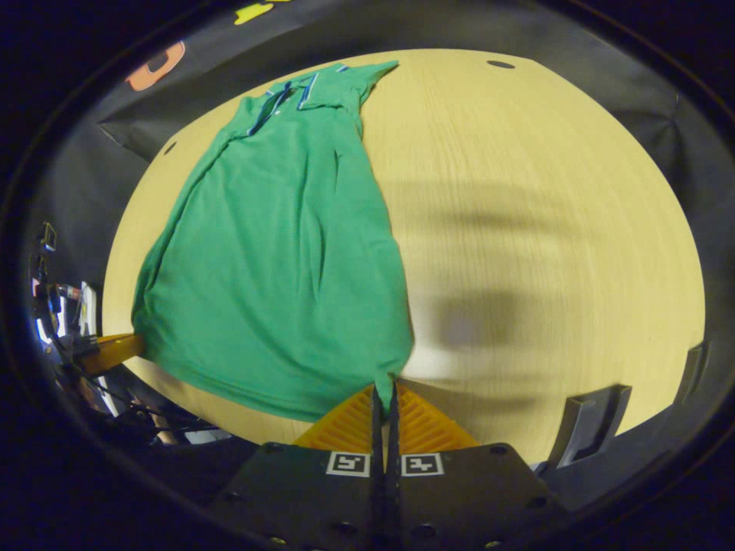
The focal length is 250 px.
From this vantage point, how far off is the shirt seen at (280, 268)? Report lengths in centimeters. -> The range from the camera to the shirt seen at (280, 268) is 18 cm.
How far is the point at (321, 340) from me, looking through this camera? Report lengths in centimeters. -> In this image, the depth of the point at (321, 340) is roughly 16 cm.
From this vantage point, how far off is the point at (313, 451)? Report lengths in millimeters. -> Relative to the camera, the point at (313, 451) sits at a depth of 64 mm.
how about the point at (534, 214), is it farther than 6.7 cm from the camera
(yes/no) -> Yes.
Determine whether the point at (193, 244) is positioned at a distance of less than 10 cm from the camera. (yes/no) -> No.
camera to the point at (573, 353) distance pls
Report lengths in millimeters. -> From the viewpoint of this photo, the point at (573, 353) is 113 mm away.
